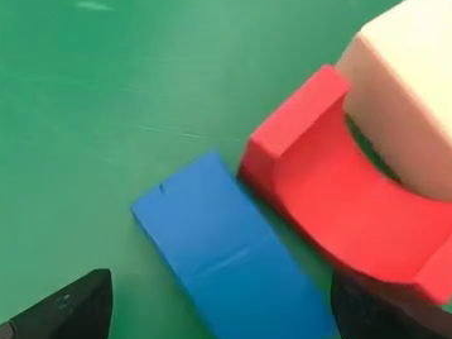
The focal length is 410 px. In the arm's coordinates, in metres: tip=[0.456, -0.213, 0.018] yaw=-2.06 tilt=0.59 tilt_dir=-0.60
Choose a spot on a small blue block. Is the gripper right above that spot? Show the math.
Small blue block: pixel (256, 296)
Going straight down, the gripper lands at: (220, 294)
Gap right in the picture ≈ 0.009 m
Gap up in the picture ≈ -0.001 m
Picture right, in the arm's axes = (cos(yaw), sin(yaw)) = (cos(-2.06), sin(-2.06)) = (-0.470, -0.883)
Picture up, in the arm's axes = (-sin(yaw), cos(yaw)) = (0.883, -0.470)
Move = gap right × picture right + gap up × picture up = 0.009 × (-0.470, -0.883) + (-0.001) × (0.883, -0.470) = (-0.005, -0.007) m
New position = tip + move = (0.456, -0.213) + (-0.005, -0.007) = (0.451, -0.220) m
Length of the move = √((-0.005)² + (-0.007)²) = 0.009 m
Lined up (within 0.02 m)? 0.009 < 0.02, so yes
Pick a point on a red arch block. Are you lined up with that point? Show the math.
Red arch block: pixel (404, 238)
Going straight down, the gripper lands at: (220, 294)
Gap right in the picture ≈ 0.047 m
Gap up in the picture ≈ 0.014 m
Picture right, in the arm's axes = (cos(yaw), sin(yaw)) = (cos(-2.06), sin(-2.06)) = (-0.470, -0.883)
Picture up, in the arm's axes = (-sin(yaw), cos(yaw)) = (0.883, -0.470)
Move = gap right × picture right + gap up × picture up = 0.047 × (-0.470, -0.883) + 0.014 × (0.883, -0.470) = (-0.010, -0.048) m
New position = tip + move = (0.456, -0.213) + (-0.010, -0.048) = (0.446, -0.261) m
Length of the move = √((-0.010)² + (-0.048)²) = 0.049 m
Lined up (within 0.02 m)? 0.049 ≥ 0.02, so no
